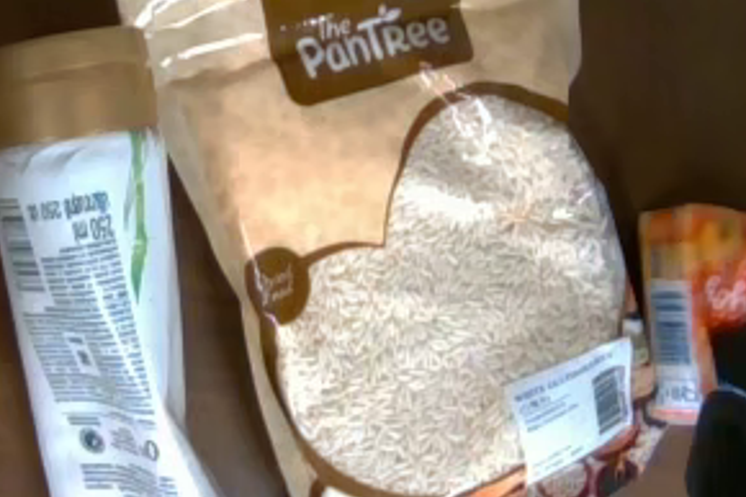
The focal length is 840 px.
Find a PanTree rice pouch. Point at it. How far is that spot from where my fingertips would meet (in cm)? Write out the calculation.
Where the fingertips would meet: pixel (273, 445), depth: about 9.5 cm
PanTree rice pouch: pixel (358, 19), depth: about 27.3 cm
Forward = object depth - fingertip depth = 27.3 - 9.5 = 17.8 cm
Right of the fingertips: about 2.6 cm
Down from the fingertips: about -7.6 cm
Distance = sqrt(forward^2 + right^2 + down^2) = sqrt(17.8^2 + 2.6^2 + (-7.6)^2) = 19.5 cm
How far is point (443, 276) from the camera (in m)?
0.277
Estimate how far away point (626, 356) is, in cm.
29.0
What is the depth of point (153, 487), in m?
0.224
